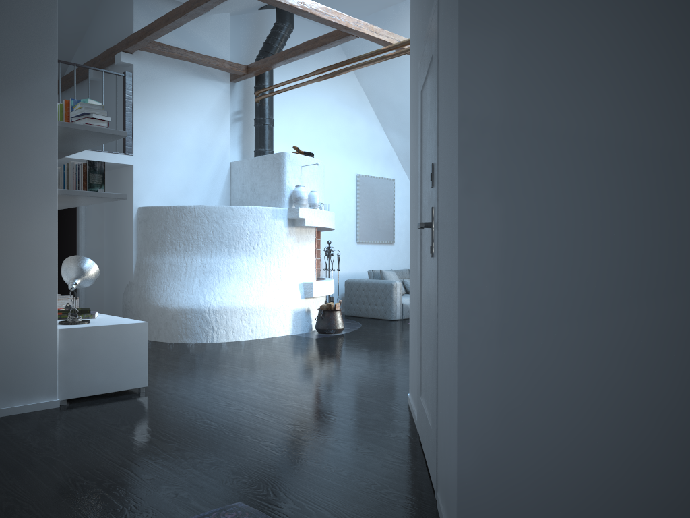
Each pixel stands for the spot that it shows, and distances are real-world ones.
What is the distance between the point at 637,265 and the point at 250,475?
1.93 meters

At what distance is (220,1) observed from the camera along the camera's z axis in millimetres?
5896

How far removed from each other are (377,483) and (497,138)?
1.60 metres

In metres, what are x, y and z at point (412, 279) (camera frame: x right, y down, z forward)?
(0.44, 0.13, 3.88)

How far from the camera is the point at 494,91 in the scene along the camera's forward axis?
5.81ft

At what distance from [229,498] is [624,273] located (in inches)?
69.8

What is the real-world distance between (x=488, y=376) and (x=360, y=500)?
97 centimetres

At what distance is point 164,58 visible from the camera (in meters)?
7.70

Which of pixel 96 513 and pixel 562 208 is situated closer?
pixel 562 208

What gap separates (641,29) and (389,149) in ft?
31.6

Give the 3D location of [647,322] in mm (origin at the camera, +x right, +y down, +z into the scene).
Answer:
(741, 154, 1462)

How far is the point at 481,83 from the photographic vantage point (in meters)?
1.80

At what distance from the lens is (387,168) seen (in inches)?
431

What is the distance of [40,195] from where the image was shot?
3.82m

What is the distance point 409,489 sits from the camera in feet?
8.32

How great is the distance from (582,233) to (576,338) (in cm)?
28

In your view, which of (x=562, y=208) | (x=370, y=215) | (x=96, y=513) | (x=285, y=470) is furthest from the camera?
(x=370, y=215)

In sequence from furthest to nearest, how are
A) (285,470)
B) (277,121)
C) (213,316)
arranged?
(277,121)
(213,316)
(285,470)

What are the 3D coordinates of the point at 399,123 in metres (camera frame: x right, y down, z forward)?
(0.97, -2.38, 10.54)

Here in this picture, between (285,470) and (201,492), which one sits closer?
(201,492)

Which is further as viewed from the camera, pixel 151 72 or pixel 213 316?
pixel 151 72

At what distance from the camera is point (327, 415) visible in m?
3.70

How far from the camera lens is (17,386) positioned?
12.2 feet
